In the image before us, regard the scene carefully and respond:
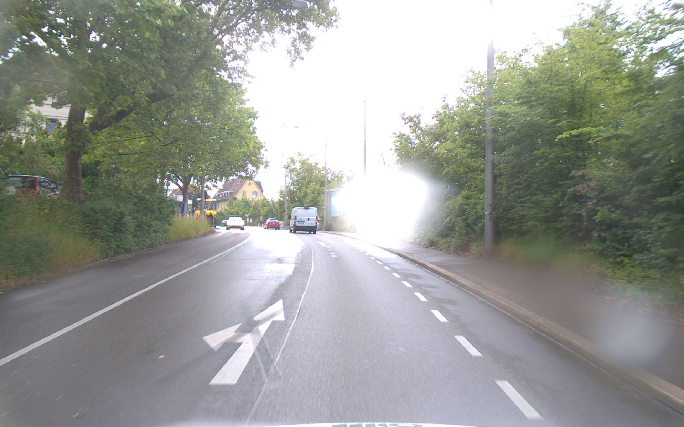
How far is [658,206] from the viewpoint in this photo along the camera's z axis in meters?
9.84

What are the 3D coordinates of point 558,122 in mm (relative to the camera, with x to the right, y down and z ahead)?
(4985, -1979, 13568)

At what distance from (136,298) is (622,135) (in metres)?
9.12

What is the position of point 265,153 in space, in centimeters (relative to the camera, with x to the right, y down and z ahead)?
(-671, -437, 4694)

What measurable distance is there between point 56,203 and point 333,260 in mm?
8895

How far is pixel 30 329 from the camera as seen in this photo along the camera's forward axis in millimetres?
7565

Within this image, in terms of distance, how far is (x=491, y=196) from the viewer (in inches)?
688

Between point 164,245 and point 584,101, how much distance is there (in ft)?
59.6

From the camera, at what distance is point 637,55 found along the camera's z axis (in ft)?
31.3

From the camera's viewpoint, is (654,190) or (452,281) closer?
(654,190)

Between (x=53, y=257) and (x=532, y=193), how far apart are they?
12648 mm

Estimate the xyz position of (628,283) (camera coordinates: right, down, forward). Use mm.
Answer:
(4619, 1146, 9446)

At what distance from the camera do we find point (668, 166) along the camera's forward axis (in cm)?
918

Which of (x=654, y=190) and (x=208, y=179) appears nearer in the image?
(x=654, y=190)

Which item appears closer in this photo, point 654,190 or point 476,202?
point 654,190

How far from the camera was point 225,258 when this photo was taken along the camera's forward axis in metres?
18.7

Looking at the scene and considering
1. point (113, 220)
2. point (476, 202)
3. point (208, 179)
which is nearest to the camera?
point (113, 220)

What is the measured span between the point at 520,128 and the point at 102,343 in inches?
467

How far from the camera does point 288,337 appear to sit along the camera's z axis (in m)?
6.99

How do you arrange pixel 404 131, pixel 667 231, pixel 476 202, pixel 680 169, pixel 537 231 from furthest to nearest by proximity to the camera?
pixel 404 131, pixel 476 202, pixel 537 231, pixel 680 169, pixel 667 231

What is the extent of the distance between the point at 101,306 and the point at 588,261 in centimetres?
901

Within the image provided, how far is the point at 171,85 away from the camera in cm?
2217

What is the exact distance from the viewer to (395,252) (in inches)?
915
